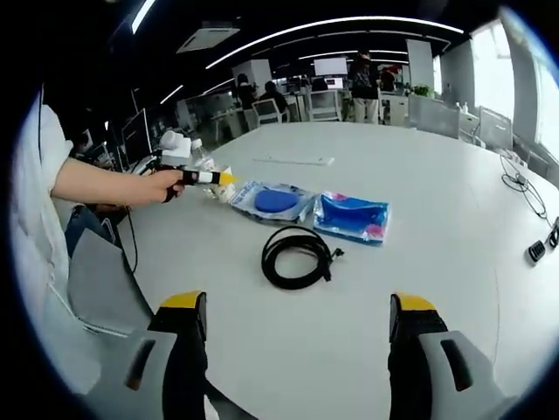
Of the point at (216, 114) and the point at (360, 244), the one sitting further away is the point at (216, 114).
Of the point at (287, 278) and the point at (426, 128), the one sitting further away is the point at (426, 128).
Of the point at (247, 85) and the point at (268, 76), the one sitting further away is the point at (268, 76).
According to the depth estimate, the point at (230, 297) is 25 cm from the camera.
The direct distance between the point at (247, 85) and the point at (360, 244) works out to 373 cm.
